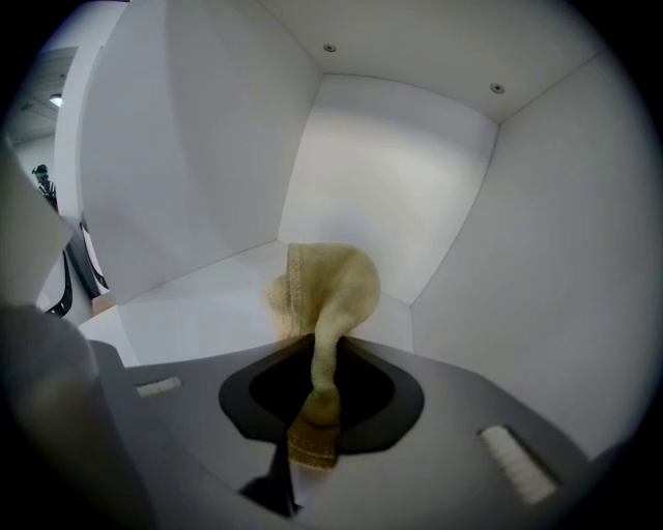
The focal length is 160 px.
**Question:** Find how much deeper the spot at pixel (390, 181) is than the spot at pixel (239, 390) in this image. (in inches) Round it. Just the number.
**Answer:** 6

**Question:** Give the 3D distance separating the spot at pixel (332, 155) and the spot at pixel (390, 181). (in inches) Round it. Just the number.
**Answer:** 3

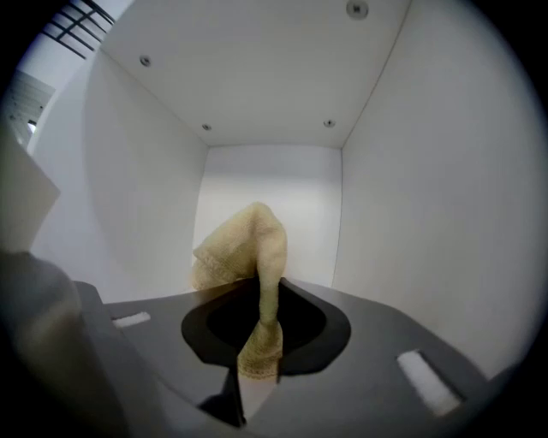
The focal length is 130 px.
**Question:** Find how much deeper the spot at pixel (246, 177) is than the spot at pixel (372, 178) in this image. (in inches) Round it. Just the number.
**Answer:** 4

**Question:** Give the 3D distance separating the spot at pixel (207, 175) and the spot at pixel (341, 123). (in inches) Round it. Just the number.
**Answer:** 9

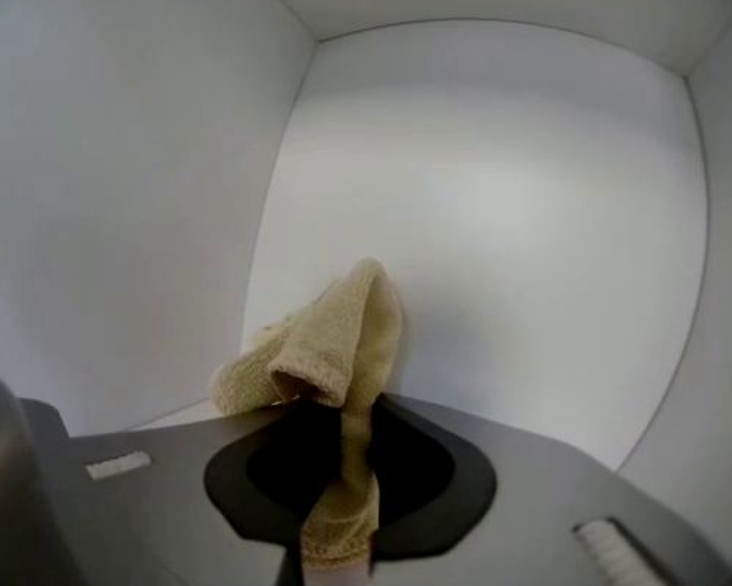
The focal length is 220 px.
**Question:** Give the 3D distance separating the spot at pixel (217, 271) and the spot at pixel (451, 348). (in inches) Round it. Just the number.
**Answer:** 6

